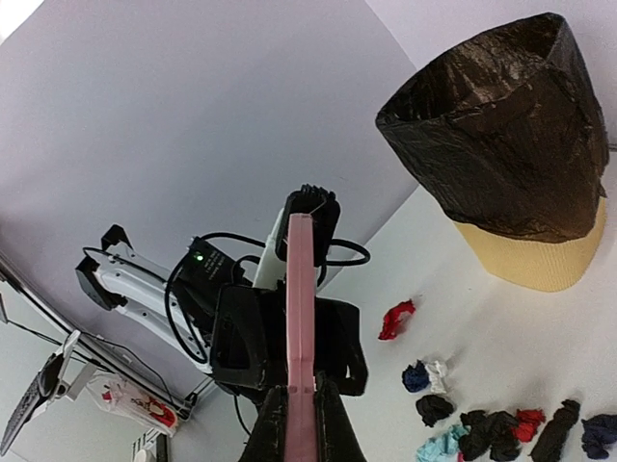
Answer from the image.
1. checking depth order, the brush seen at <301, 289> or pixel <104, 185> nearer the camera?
the brush seen at <301, 289>
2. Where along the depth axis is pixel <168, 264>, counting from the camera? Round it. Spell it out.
sixty-eight centimetres
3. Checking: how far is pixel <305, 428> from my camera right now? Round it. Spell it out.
seven centimetres
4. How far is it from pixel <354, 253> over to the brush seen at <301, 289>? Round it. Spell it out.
seventy centimetres
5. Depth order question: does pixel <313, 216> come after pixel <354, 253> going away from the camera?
no
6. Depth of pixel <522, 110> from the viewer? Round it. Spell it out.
twenty-two centimetres
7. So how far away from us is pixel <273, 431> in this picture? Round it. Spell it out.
seven centimetres
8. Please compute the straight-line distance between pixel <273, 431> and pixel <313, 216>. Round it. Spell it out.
sixteen centimetres
